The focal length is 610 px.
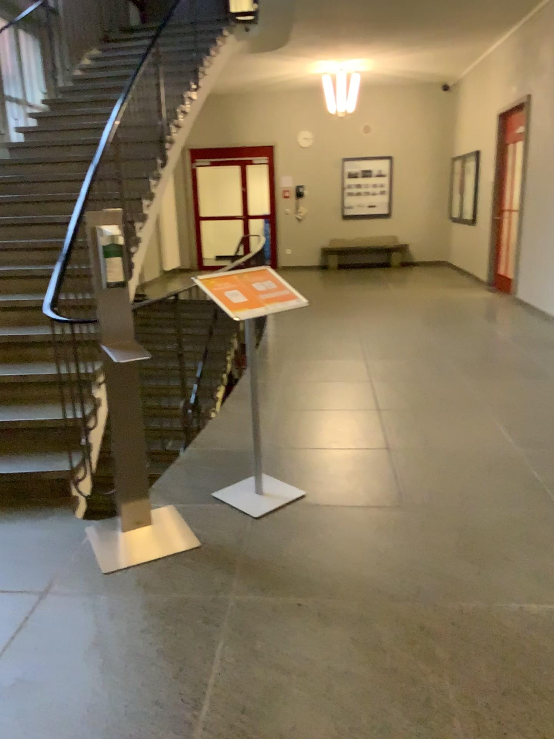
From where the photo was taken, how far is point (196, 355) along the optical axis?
370 cm

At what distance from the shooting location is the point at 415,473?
3.11 meters

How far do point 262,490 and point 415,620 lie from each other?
1.12 metres

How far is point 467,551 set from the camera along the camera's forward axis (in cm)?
241

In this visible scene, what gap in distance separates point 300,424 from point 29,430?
1579 mm

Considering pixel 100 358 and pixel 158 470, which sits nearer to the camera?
pixel 100 358

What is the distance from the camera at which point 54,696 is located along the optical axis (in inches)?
69.0

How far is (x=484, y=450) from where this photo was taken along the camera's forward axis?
336cm

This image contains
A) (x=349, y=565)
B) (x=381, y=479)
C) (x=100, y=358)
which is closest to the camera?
(x=349, y=565)

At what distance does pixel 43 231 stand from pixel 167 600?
332cm

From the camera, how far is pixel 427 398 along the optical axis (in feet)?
13.9

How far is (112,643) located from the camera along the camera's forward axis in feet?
6.39

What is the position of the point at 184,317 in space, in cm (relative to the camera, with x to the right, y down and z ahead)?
(-53, -26, 356)

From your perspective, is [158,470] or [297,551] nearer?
[297,551]

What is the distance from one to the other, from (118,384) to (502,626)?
1647 mm

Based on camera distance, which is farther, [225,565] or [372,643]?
[225,565]

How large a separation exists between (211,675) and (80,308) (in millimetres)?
1690

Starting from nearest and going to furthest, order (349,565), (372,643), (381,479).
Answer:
(372,643) → (349,565) → (381,479)

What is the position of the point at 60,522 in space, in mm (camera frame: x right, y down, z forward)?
(-967, 723, 2730)

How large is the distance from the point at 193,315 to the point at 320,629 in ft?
6.96

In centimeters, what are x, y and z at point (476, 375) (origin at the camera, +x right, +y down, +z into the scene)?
(154, 11, 466)

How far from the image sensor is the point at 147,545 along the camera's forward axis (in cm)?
248

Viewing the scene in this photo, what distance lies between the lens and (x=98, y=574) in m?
2.32
